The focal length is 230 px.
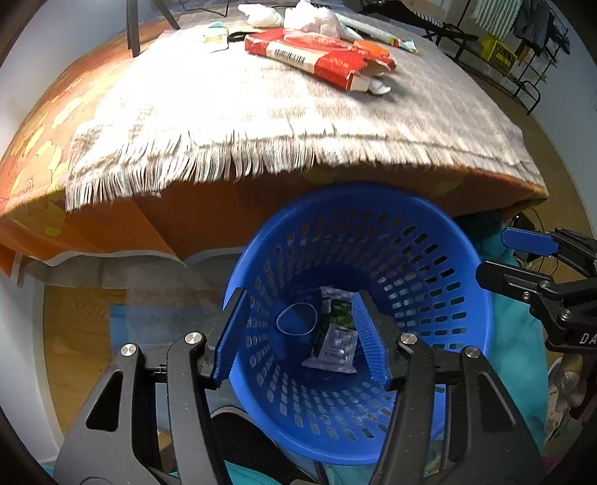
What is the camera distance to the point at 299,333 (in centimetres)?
36.5

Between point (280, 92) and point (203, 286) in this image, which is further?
point (203, 286)

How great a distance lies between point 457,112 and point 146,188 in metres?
0.333

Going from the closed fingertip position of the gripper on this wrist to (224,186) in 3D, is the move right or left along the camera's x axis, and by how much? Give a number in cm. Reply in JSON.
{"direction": "left", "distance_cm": 5.1}

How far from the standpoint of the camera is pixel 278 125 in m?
0.148

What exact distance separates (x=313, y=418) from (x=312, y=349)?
179 millimetres

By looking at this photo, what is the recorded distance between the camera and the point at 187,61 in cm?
18.2

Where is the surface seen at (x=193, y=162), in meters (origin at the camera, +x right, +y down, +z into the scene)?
(-0.069, -0.047, 0.133)

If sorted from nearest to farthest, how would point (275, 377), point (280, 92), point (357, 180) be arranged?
point (280, 92), point (357, 180), point (275, 377)

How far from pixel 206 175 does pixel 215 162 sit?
10 millimetres

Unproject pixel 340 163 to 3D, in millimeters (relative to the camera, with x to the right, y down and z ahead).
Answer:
(27, -47, 144)

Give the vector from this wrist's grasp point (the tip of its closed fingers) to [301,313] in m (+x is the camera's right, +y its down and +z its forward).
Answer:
(0.004, 0.099, 0.250)

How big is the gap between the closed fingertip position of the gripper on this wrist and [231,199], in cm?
9.1

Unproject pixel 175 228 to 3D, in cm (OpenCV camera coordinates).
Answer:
(-12.1, -0.7, 20.3)

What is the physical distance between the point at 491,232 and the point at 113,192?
1.887 feet

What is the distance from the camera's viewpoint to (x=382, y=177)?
0.188 metres

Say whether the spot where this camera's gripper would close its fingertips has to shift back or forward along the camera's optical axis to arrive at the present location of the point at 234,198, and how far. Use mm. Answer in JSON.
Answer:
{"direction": "forward", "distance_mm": 40}

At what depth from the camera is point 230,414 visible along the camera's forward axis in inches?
11.34

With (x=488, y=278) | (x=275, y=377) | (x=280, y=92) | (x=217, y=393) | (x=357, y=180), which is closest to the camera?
(x=488, y=278)

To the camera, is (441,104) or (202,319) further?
(202,319)

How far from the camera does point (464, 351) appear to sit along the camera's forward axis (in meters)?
0.061

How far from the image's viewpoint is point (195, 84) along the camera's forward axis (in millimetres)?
162

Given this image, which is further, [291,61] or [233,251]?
[233,251]

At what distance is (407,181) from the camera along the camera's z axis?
0.188 metres

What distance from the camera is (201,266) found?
16.06 inches

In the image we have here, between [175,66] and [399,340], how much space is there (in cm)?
30.6

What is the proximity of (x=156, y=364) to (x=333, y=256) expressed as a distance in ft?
0.968
